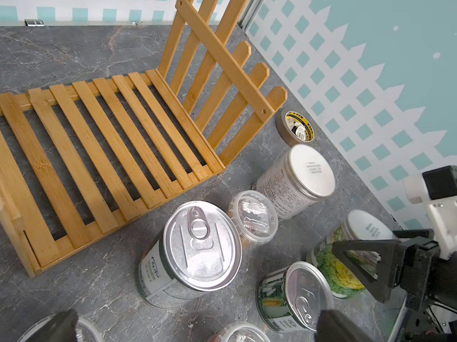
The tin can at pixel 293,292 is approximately 94 millimetres in width.
